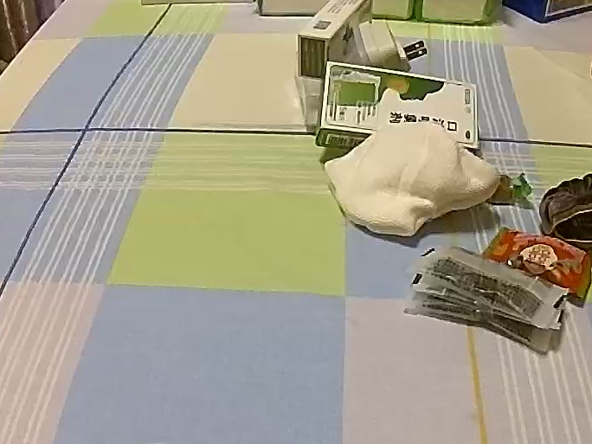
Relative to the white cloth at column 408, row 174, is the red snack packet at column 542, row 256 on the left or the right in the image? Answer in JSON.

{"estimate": "right"}

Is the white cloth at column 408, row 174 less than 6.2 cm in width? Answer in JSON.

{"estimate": false}

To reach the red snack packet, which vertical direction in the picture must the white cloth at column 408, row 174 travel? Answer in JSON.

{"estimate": "down"}

